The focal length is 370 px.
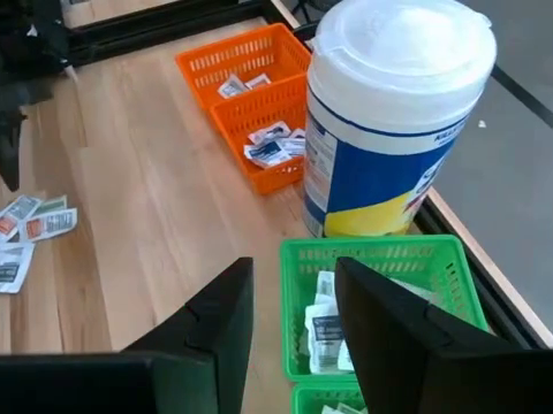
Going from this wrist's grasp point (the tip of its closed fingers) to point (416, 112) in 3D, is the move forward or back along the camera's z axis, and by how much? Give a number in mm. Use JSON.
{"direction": "forward", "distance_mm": 99}

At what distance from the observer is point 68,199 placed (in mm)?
416

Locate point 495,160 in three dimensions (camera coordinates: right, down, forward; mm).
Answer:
(885, -188, 1522)

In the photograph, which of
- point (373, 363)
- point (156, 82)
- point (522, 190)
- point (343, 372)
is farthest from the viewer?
point (522, 190)

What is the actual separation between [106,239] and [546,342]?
1.368ft

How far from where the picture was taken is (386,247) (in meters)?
0.329

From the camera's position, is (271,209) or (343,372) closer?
(343,372)

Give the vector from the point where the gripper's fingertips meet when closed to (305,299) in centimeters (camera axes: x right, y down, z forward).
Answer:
(2.0, 6.9, 24.0)

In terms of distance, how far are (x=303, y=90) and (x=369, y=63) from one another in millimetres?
250

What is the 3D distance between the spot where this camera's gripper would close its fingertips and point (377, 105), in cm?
13.4

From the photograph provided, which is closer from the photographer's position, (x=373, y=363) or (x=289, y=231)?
(x=373, y=363)

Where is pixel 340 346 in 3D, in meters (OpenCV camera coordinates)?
(0.053, 0.115, 0.309)

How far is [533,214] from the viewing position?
1.384 meters

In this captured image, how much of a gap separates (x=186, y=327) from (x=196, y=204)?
1.167 ft

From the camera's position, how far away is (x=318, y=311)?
1.040ft

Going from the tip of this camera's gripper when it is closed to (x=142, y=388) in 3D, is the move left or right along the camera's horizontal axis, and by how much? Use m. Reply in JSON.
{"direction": "left", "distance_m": 0.019}

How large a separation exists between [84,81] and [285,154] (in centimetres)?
32.7

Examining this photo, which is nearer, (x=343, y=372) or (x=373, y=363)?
(x=373, y=363)

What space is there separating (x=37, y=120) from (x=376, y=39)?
18.39 inches

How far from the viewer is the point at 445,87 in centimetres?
20.1

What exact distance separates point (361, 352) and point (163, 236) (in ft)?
1.097

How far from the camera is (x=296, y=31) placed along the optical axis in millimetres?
522

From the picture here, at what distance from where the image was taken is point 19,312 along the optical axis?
1.135ft

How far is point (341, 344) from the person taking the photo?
1.014 ft

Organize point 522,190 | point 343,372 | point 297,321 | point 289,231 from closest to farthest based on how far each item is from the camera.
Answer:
1. point 343,372
2. point 297,321
3. point 289,231
4. point 522,190

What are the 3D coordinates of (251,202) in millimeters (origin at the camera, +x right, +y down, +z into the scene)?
(-27, -4, 410)

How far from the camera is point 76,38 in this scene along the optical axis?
1.825ft
